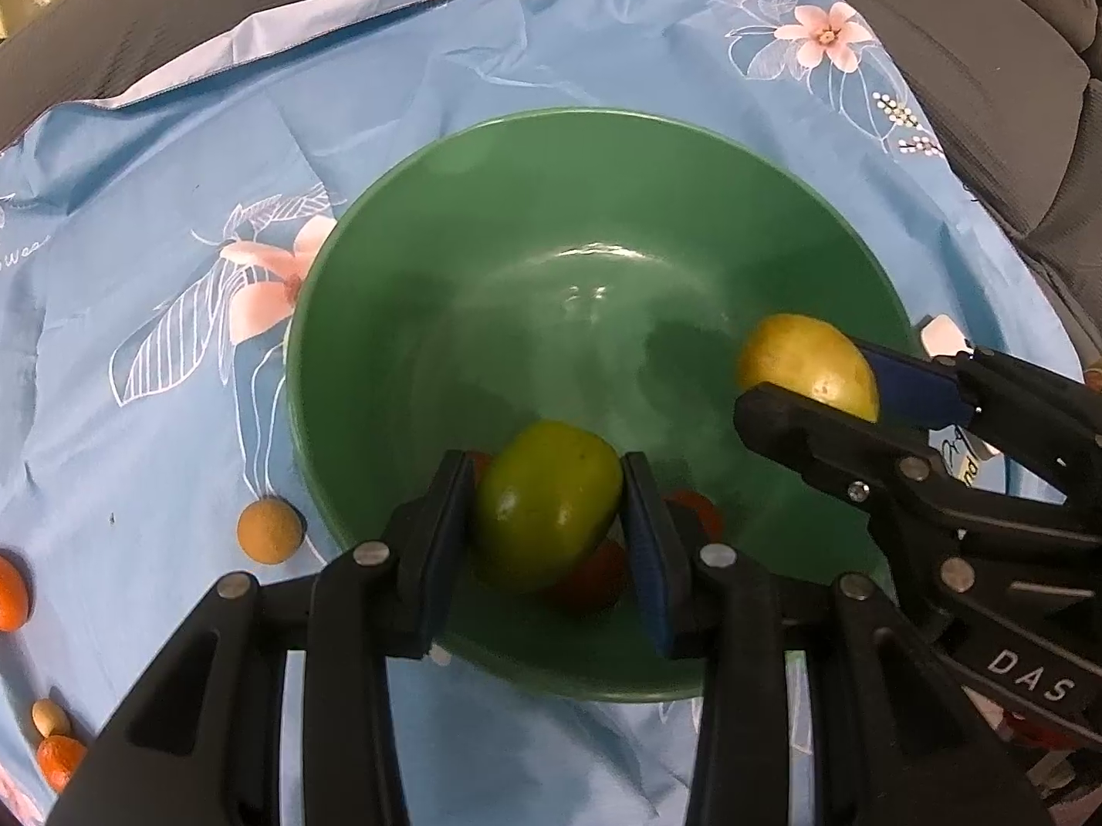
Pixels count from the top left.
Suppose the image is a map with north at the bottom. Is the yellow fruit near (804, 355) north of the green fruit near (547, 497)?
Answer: No.
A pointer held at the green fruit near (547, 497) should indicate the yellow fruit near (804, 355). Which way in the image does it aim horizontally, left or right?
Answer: Right.
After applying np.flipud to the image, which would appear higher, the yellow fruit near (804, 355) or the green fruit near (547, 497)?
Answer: The green fruit.
